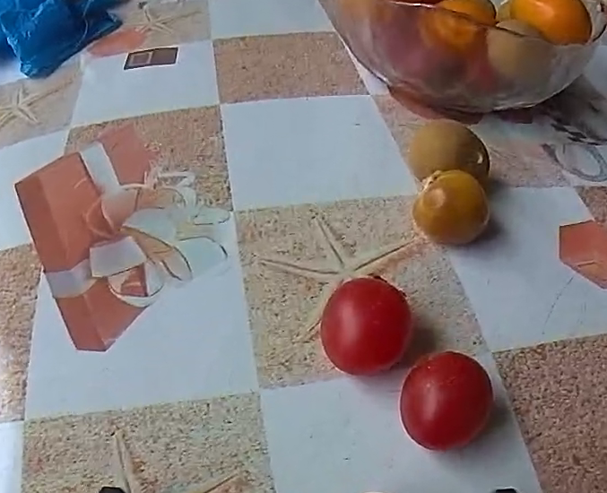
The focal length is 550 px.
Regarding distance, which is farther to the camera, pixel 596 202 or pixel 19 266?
pixel 596 202

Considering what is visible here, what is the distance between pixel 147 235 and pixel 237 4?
0.192 m

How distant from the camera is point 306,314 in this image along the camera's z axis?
0.500 feet

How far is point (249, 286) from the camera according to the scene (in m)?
0.159

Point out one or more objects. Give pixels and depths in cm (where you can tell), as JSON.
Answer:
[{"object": "glass bowl", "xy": [460, 82]}, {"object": "blue gloves", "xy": [3, 20], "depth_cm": 24.1}, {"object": "tablecloth", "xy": [321, 150], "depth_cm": 20.4}]

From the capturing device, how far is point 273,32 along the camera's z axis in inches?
10.77

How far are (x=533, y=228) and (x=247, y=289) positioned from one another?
0.099 meters

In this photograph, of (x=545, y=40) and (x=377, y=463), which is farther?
(x=545, y=40)

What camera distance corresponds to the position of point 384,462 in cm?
12.3

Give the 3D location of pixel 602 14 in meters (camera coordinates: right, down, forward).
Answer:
(0.130, -0.110, 0.208)

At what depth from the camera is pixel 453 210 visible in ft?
0.526

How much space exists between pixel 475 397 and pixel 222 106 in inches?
6.25

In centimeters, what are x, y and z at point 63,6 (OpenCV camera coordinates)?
(-13.0, -13.8, 26.6)

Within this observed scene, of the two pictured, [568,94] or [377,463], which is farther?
[568,94]

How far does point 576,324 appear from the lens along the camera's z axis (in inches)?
5.96

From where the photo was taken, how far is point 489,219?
181 mm

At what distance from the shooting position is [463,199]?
160 mm

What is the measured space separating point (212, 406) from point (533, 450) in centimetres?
8.2
